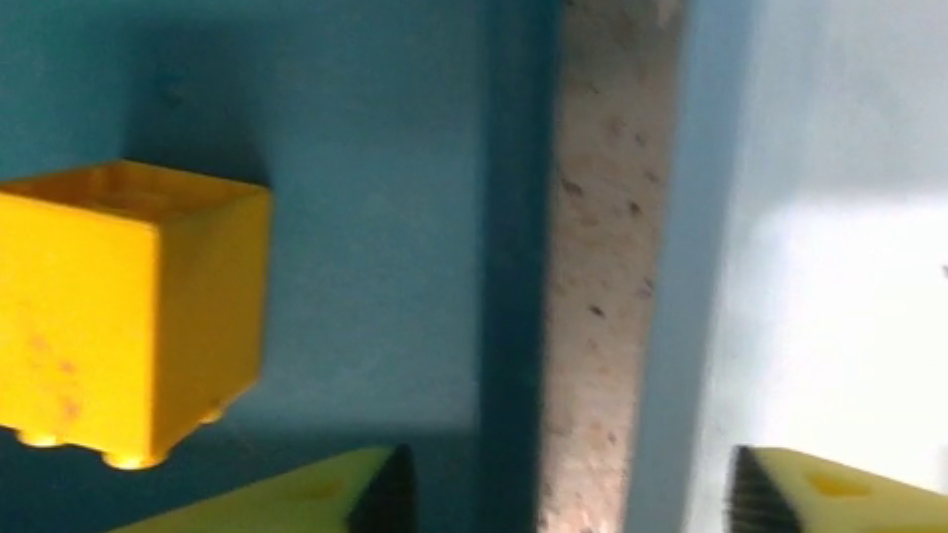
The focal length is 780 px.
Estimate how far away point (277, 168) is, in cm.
14.0
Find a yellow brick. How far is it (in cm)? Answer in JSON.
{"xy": [112, 309], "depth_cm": 11.5}
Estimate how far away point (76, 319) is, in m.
0.116
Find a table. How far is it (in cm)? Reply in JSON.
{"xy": [607, 110], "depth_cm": 12.7}
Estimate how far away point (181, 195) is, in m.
0.132
